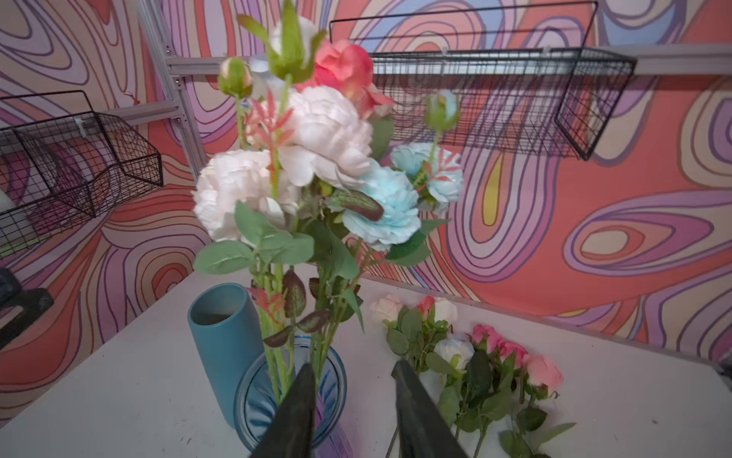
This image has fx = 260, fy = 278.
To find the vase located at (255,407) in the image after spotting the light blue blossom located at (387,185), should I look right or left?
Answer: Left.
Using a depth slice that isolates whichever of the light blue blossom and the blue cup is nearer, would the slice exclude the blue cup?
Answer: Yes.
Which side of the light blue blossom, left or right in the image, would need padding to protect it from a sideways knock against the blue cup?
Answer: Left.
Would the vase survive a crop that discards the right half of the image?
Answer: Yes.
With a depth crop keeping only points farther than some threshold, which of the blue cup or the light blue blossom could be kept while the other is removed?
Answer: The blue cup.
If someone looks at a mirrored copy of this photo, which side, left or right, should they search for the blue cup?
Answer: Right.
